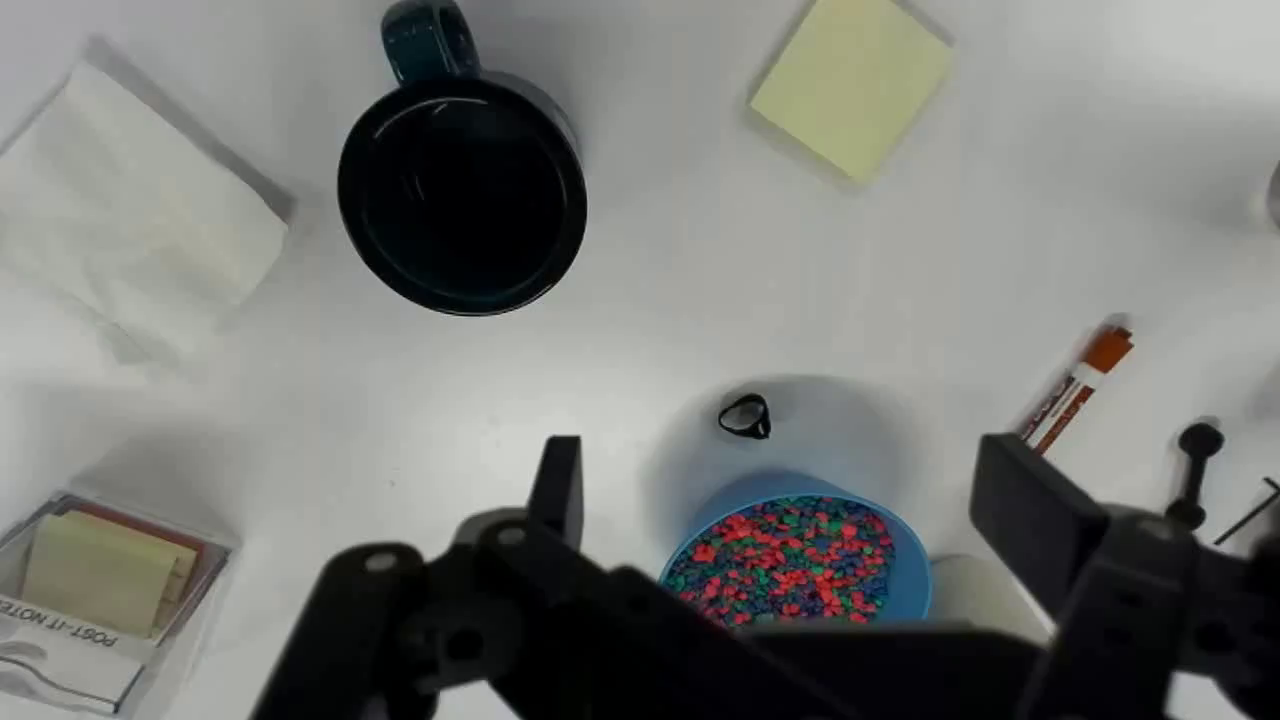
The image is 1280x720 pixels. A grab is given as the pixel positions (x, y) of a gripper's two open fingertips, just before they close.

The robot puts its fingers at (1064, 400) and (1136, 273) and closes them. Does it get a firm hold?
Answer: No

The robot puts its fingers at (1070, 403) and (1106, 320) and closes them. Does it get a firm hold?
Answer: No

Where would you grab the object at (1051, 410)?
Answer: [[1034, 435], [1114, 317]]

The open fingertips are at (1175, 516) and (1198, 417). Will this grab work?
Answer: Yes

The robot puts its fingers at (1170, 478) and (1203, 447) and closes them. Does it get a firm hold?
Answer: No

